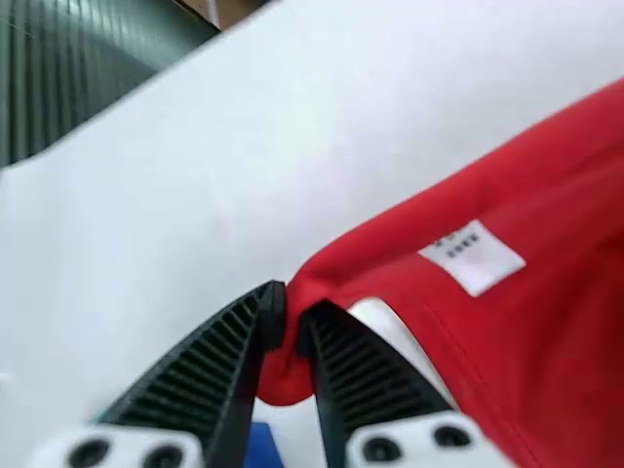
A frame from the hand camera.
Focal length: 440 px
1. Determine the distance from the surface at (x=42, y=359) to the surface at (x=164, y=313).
about 14.7 centimetres
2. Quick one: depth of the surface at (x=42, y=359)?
about 40.0 centimetres
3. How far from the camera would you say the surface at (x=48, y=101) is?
about 74.8 centimetres
